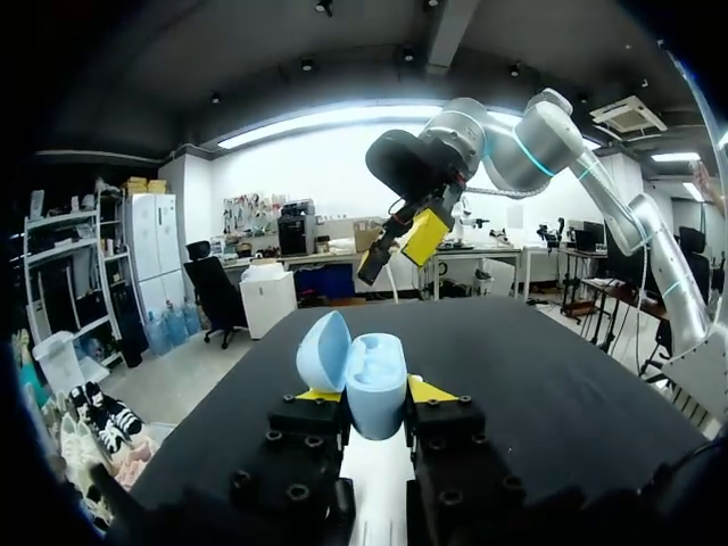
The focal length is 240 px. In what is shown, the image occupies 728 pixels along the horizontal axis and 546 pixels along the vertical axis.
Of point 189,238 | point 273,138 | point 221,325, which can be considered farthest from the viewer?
point 273,138

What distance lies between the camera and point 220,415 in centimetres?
24.2

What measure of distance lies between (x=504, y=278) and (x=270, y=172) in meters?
3.452

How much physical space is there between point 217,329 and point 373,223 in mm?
2129

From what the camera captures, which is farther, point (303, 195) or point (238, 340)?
point (303, 195)

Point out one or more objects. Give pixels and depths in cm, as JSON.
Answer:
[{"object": "blue case", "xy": [370, 377], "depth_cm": 8.8}]

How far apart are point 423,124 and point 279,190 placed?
7.257 feet

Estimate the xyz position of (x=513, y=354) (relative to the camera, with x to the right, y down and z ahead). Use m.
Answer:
(0.236, 0.121, 0.368)

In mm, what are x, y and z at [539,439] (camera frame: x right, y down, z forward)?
(175, 169, 180)

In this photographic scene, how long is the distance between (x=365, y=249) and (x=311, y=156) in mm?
1659

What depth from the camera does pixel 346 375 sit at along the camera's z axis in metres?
0.091

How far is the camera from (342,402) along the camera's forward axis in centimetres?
9.1

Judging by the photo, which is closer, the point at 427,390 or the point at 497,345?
the point at 427,390

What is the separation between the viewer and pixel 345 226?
2968mm

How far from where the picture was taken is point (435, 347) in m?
0.426

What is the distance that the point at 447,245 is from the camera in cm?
235.4

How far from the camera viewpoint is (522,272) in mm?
2807

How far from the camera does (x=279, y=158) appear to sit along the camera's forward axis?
286.9 centimetres
